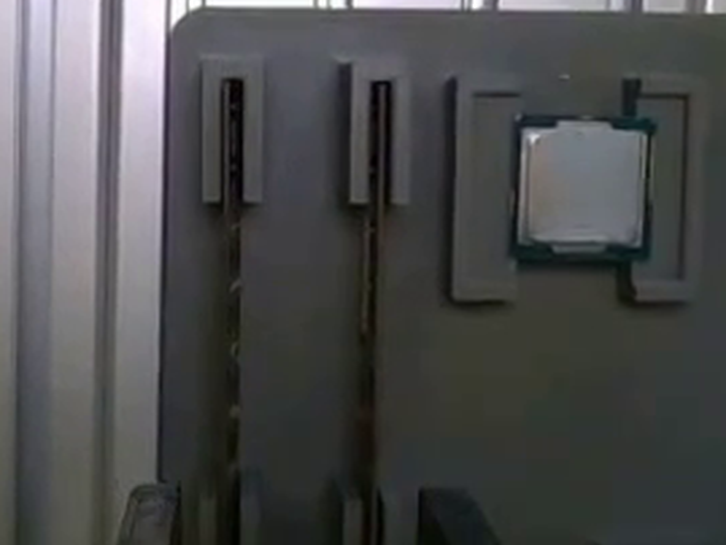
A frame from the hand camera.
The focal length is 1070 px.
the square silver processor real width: 3 centimeters.
